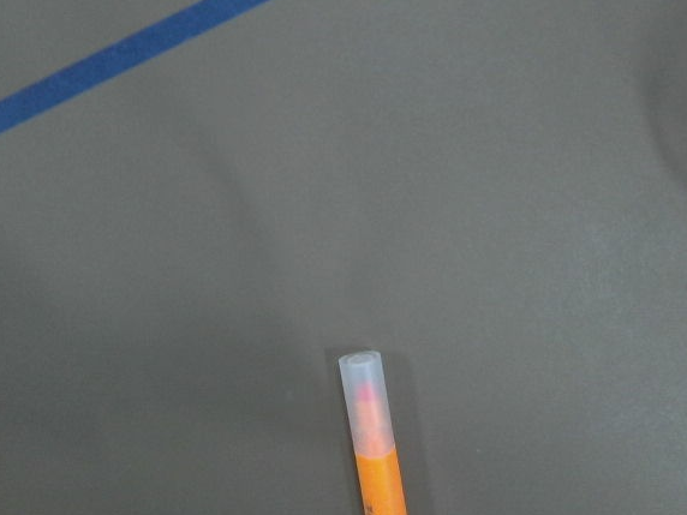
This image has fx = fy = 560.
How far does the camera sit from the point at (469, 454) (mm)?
222

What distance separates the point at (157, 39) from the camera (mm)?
194

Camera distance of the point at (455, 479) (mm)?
223

